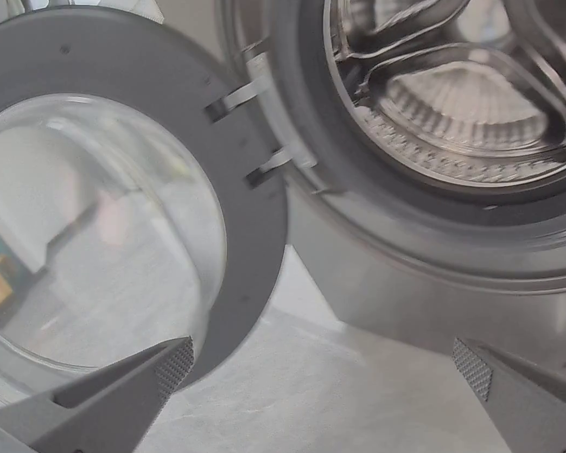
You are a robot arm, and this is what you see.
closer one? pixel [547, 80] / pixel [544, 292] Pixel [544, 292].
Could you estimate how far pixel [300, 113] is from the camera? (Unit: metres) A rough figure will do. ~0.25 m.
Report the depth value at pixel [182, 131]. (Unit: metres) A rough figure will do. ~0.24 m.
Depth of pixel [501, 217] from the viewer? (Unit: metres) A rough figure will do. ~0.22 m.
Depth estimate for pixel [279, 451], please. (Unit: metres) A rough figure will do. ~0.45 m.
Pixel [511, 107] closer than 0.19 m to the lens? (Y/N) N.
